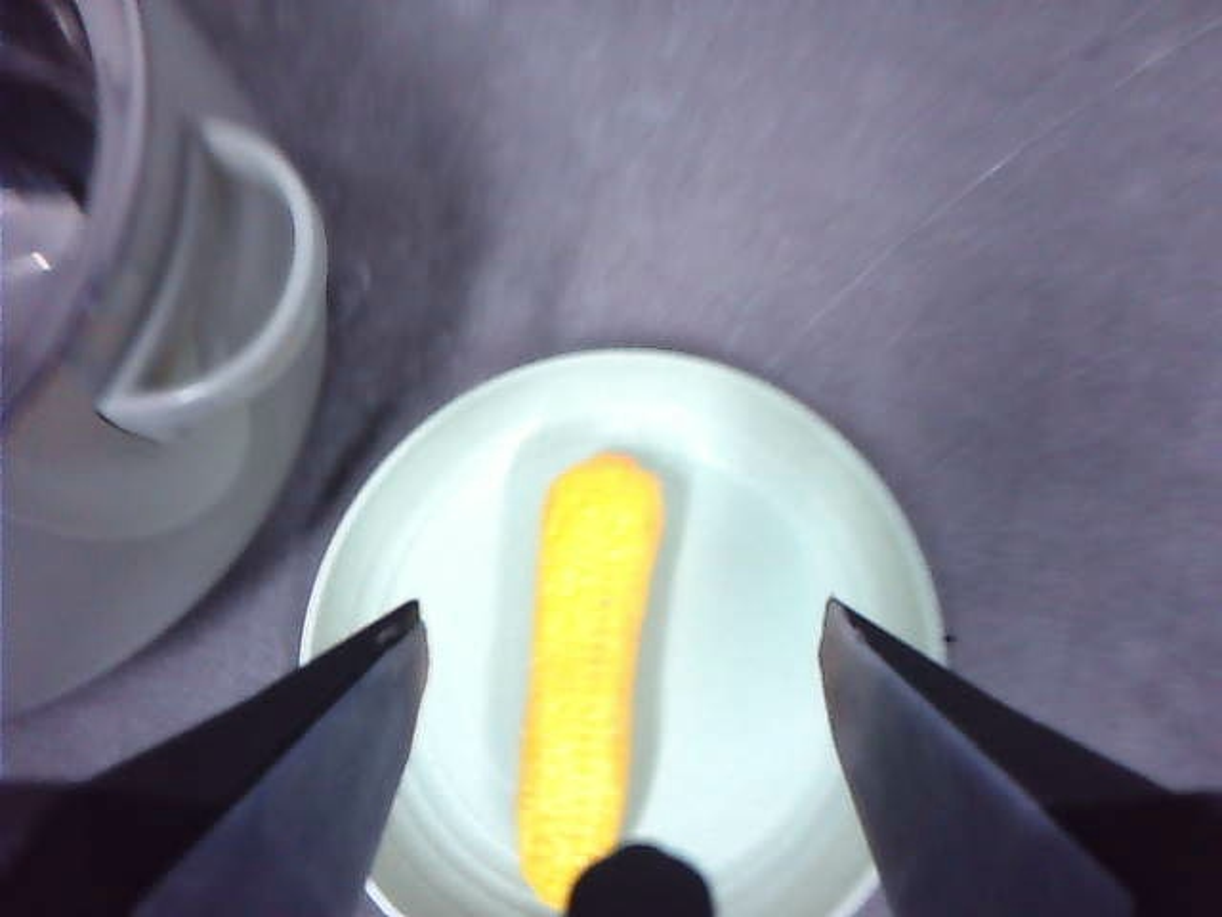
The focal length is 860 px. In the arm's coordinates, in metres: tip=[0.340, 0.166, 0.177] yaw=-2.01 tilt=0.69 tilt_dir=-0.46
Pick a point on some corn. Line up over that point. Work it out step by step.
Corn: pixel (604, 505)
Spot straight below the gripper: (613, 680)
Gap right in the image ≈ -0.004 m
Gap up in the image ≈ 0.051 m
Image right, in the arm's axes = (cos(yaw), sin(yaw)) = (cos(-2.01), sin(-2.01)) = (-0.425, -0.905)
Image up, in the arm's axes = (-sin(yaw), cos(yaw)) = (0.905, -0.425)
Move = gap right · image right + gap up · image up = -0.004 · (-0.425, -0.905) + 0.051 · (0.905, -0.425) = (0.048, -0.018) m
New position = tip + move = (0.340, 0.166) + (0.048, -0.018) = (0.388, 0.148) m
Distance to move = √(0.048² + (-0.018)²) = 0.051 m
Lined up to begin with (within 0.02 m)? 0.051 ≥ 0.02, so no
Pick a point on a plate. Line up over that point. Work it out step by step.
Plate: pixel (783, 520)
Spot straight below the gripper: (613, 680)
Gap right in the image ≈ 0.058 m
Gap up in the image ≈ 0.056 m
Image right, in the arm's axes = (cos(yaw), sin(yaw)) = (cos(-2.01), sin(-2.01)) = (-0.425, -0.905)
Image up, in the arm's axes = (-sin(yaw), cos(yaw)) = (0.905, -0.425)
Move = gap right · image right + gap up · image up = 0.058 · (-0.425, -0.905) + 0.056 · (0.905, -0.425) = (0.026, -0.076) m
New position = tip + move = (0.340, 0.166) + (0.026, -0.076) = (0.366, 0.090) m
Distance to move = √(0.026² + (-0.076)²) = 0.080 m
Lined up to begin with (within 0.02 m)? 0.080 ≥ 0.02, so no
